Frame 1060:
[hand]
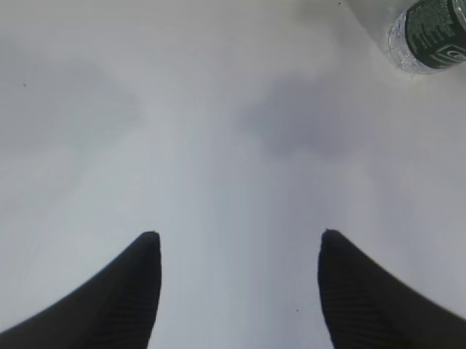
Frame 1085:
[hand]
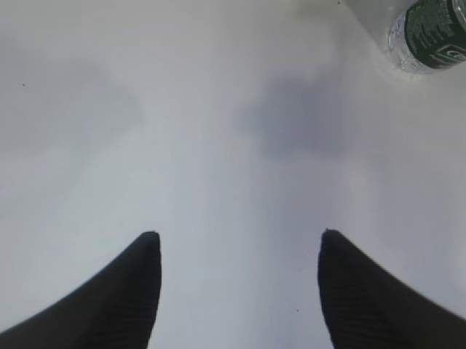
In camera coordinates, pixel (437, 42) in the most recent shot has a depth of 252 mm.
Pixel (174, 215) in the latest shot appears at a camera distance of 285 mm.
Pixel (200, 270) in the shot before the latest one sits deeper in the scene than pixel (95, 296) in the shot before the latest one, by 207 mm.
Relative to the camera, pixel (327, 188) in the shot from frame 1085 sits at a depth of 300 mm.
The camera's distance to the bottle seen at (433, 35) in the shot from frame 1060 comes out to 251 mm.
